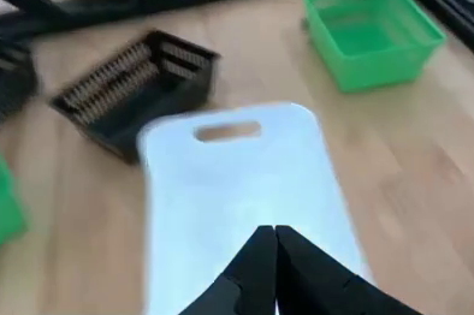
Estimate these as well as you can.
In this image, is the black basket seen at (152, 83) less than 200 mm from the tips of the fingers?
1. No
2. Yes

1

